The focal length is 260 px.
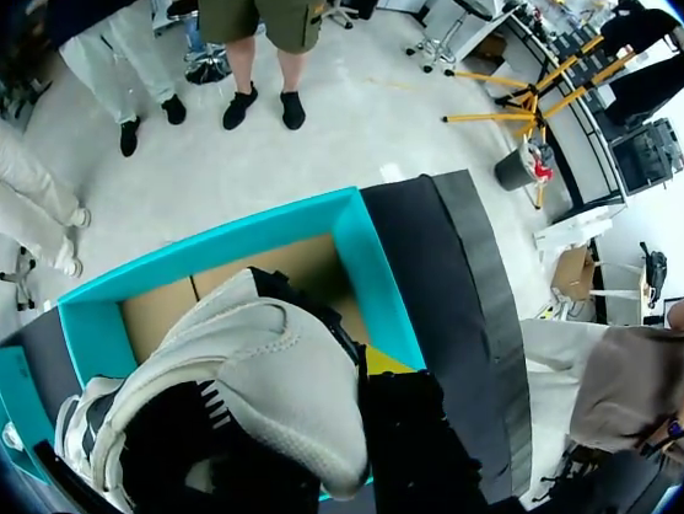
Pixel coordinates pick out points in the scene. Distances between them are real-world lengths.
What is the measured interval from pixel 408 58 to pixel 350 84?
667 mm

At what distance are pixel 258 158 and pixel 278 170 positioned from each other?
12.5 centimetres

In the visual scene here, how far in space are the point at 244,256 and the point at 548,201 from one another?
7.500ft

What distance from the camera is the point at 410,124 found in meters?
1.387

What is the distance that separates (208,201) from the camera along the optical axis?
3.590 ft

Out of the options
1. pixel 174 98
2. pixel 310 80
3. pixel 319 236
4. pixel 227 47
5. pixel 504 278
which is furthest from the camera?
pixel 310 80

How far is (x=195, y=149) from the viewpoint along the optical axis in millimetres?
1103

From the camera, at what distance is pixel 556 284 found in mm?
1413

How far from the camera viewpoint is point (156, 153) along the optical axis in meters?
1.048

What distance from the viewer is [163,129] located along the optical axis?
1.068 meters

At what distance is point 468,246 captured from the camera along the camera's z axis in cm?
42.4

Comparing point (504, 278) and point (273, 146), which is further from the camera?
point (273, 146)

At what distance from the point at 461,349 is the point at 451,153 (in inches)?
54.78

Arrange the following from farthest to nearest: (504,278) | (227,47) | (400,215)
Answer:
1. (227,47)
2. (504,278)
3. (400,215)

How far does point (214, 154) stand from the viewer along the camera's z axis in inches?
44.15

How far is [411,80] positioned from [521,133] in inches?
34.39

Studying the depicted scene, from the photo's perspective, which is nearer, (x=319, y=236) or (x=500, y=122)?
(x=319, y=236)

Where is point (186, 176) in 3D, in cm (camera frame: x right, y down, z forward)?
(-78.4, -39.8, 107.9)

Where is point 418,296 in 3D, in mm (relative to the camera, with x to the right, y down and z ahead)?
(119, 63, 389)

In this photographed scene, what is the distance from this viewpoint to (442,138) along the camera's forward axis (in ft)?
4.674

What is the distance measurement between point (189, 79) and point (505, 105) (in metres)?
2.428

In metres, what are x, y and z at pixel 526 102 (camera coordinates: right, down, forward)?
(1.454, -1.219, 1.380)
